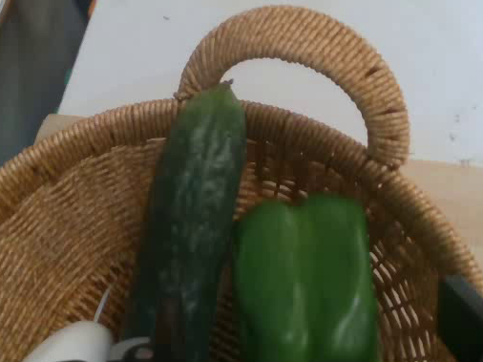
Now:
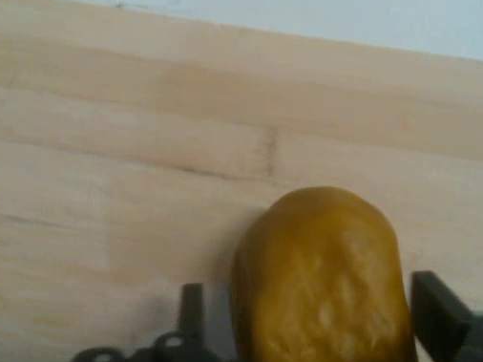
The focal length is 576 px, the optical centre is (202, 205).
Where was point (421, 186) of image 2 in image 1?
out of view
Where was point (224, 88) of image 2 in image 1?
out of view
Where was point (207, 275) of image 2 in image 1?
out of view
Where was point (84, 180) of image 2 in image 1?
out of view
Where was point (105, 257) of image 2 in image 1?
out of view
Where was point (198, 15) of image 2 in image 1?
out of view
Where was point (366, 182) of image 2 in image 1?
out of view
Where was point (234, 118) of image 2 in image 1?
out of view
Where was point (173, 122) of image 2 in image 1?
out of view
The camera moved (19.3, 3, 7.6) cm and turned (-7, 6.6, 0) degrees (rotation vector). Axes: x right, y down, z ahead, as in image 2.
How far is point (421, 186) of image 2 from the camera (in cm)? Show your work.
In image 1: out of view, so can't triangulate
Depth by eye: about 23.9 cm
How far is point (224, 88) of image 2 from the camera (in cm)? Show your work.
In image 1: out of view, so can't triangulate
Depth by eye: about 25.2 cm
